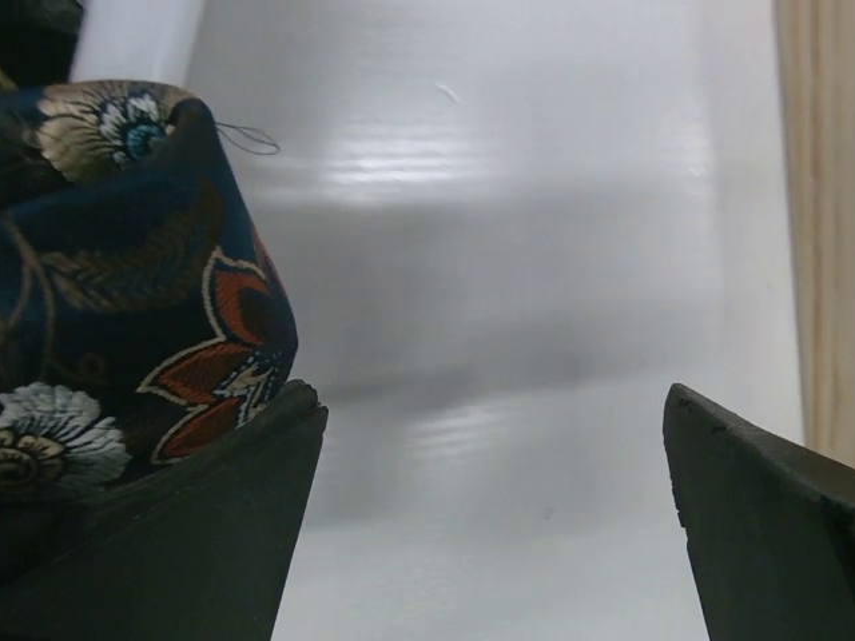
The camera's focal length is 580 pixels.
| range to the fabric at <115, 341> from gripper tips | 0.082 m |
